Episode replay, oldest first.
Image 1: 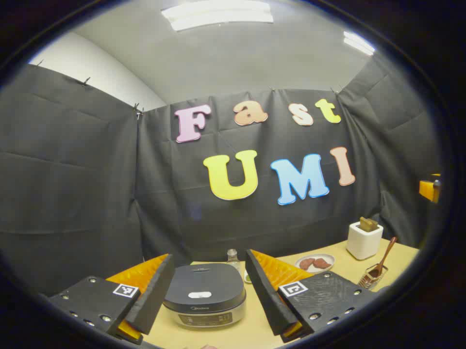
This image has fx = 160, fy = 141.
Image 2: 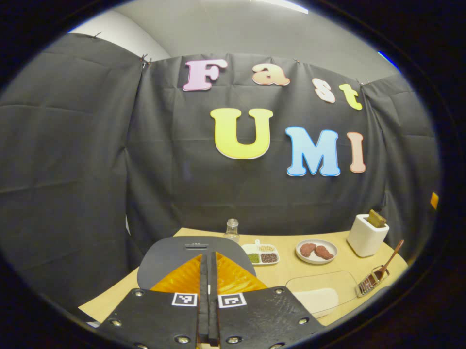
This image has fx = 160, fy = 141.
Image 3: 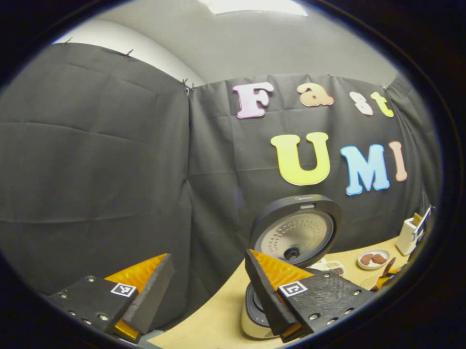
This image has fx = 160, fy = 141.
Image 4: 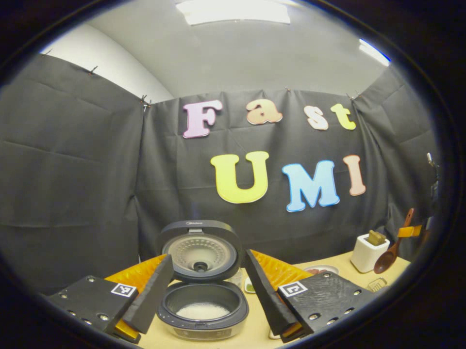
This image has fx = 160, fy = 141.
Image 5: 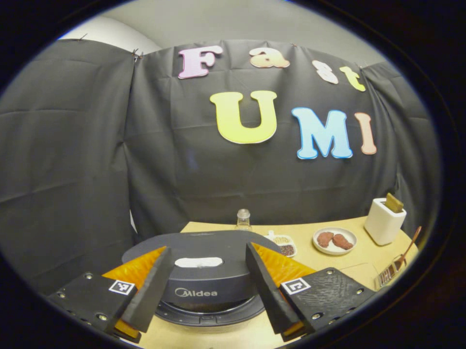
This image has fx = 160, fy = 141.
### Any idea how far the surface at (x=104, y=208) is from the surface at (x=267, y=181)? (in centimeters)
88.6 centimeters

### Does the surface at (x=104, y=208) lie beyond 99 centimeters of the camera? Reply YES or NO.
NO

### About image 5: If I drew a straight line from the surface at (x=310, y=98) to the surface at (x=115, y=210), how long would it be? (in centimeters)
133.5 centimeters

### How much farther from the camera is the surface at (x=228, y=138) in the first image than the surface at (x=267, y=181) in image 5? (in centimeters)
27.7 centimeters

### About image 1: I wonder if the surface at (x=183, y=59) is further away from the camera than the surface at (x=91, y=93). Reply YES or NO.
YES

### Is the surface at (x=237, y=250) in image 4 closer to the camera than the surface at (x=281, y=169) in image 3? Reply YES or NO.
YES

